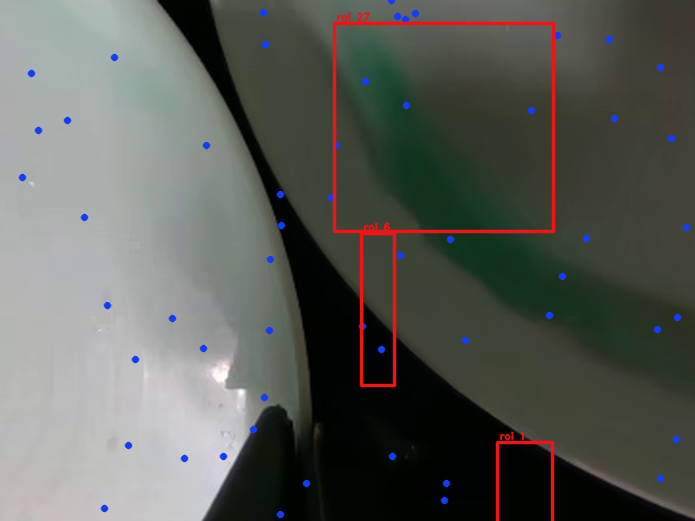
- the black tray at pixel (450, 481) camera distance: 11 cm
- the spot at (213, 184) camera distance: 11 cm
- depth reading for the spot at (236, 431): 12 cm
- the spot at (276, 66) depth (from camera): 10 cm
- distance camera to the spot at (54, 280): 12 cm
